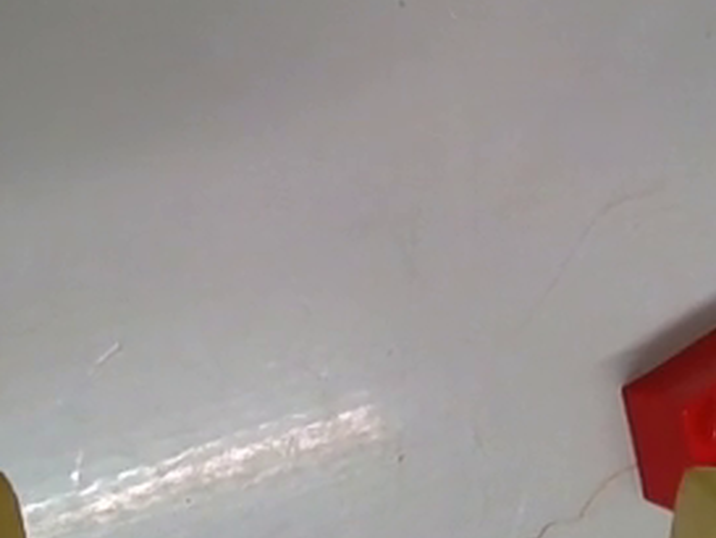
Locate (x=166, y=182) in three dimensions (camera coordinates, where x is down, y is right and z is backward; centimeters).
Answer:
(-1.6, -3.5, -18.7)

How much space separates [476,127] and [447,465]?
0.243ft

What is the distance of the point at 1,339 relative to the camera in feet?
0.574

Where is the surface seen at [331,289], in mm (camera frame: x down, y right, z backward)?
(4, -5, -210)

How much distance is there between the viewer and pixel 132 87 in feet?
0.592

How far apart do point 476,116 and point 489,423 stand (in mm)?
69

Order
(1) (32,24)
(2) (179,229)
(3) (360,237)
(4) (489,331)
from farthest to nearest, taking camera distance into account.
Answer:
(4) (489,331) → (3) (360,237) → (2) (179,229) → (1) (32,24)

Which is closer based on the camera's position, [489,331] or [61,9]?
[61,9]

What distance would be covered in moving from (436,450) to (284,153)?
0.076 m

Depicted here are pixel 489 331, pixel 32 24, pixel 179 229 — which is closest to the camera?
pixel 32 24

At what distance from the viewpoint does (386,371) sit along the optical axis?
0.722 ft

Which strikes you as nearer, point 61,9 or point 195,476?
point 61,9

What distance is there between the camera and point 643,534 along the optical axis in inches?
10.72

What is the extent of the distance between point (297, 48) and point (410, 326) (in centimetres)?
6.4

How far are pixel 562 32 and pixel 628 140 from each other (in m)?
0.034

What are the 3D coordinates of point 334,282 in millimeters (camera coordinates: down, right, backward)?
(2, -5, -210)

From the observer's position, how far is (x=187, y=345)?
0.194m

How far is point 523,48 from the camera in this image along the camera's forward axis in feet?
0.749

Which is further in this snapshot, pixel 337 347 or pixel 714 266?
pixel 714 266

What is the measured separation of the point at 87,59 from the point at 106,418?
2.52 inches

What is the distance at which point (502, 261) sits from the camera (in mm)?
233

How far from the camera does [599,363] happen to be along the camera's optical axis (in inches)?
10.05

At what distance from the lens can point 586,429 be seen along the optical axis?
10.05 inches
